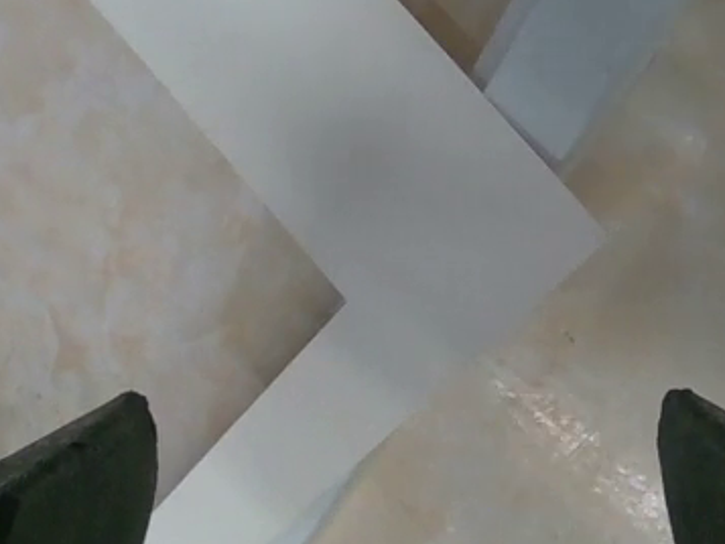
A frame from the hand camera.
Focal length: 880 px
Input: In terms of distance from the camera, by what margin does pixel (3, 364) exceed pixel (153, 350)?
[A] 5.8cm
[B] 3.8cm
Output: B
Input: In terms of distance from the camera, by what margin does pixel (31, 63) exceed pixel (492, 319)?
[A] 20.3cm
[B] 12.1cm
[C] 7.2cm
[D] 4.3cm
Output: C
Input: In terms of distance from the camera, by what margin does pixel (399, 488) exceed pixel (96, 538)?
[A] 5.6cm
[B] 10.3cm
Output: B
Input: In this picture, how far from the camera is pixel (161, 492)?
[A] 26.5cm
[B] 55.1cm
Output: A
